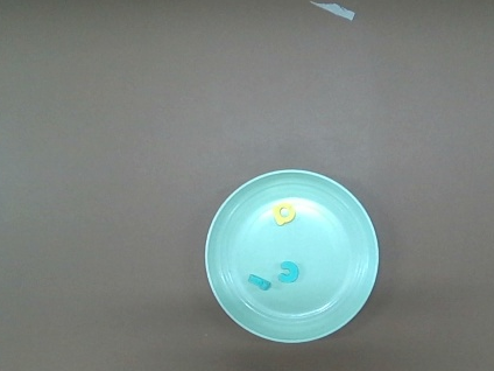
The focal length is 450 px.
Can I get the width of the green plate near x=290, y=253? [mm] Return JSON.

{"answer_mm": 196}

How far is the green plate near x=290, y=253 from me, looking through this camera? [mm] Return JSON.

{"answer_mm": 535}

